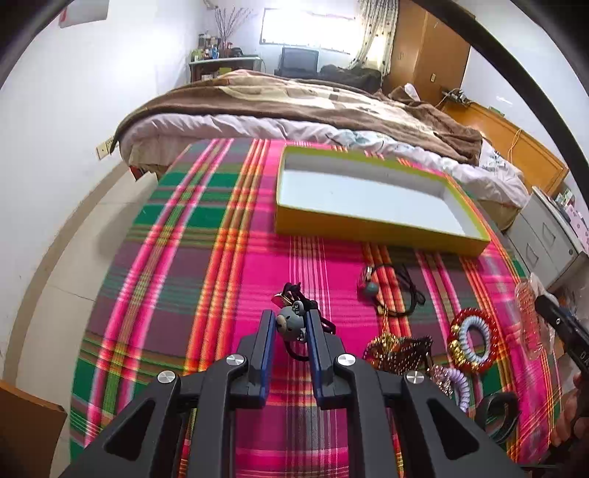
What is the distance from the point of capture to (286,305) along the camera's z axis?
0.418ft

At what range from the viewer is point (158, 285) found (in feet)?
0.543

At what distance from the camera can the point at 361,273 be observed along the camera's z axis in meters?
0.195

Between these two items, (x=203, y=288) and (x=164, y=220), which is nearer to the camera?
(x=203, y=288)

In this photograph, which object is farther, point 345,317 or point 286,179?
point 286,179

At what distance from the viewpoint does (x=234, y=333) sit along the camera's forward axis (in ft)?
0.494

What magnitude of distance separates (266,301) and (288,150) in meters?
0.222

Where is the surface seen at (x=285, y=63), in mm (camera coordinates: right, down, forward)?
(-70, -2219, 1868)

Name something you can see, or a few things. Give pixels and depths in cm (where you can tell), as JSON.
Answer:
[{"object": "teal bead", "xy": [371, 289], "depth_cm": 17.7}, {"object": "pale coil tie", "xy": [472, 341]}, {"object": "dark beaded bracelet", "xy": [398, 352]}, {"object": "empty yellow-green box", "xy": [375, 223], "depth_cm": 20.1}, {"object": "grey bear charm", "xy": [291, 324], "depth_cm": 11.2}, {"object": "lilac coil tie", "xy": [455, 382]}]

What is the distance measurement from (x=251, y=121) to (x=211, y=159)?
0.372 metres

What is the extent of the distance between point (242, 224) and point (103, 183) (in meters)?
1.444

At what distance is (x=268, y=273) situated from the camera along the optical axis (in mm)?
188

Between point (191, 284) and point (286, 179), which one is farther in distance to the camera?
point (286, 179)

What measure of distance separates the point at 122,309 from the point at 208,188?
17.7 cm

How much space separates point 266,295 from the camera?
174mm

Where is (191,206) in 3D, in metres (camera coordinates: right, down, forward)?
(-0.113, -0.057, 0.233)

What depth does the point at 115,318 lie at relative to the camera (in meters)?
0.138

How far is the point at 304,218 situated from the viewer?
20.0cm
